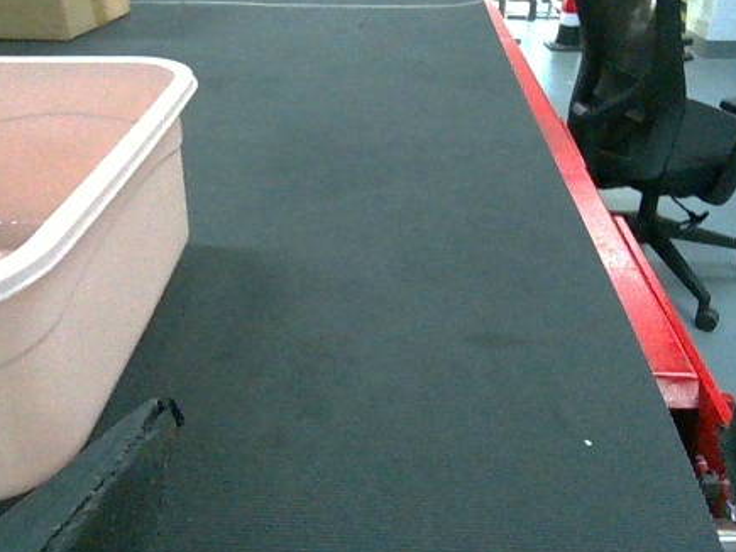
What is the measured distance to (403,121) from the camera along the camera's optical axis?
85.1 centimetres

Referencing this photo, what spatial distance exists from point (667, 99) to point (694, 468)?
1431 mm

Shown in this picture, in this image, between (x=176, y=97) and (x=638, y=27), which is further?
(x=638, y=27)

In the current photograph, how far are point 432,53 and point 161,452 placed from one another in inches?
43.77

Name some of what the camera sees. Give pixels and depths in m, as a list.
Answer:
- black chair [662, 99]: 1.619 m

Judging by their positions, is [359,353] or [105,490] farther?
[359,353]

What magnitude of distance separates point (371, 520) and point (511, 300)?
21.9 centimetres

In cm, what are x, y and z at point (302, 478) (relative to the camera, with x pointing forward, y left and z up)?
(36.8, 3.5, -10.9)

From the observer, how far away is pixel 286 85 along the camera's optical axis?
3.203ft

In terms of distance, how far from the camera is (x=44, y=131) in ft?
1.726

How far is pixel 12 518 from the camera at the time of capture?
3.06 inches

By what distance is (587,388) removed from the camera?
1.387 feet

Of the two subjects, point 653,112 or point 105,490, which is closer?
point 105,490

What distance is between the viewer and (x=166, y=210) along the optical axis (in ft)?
1.584

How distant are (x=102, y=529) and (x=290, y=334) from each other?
0.390 meters

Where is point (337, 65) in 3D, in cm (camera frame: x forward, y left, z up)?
(107.1, 4.8, 33.4)

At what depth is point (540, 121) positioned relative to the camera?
85.2 centimetres

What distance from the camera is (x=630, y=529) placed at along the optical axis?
34.0 centimetres
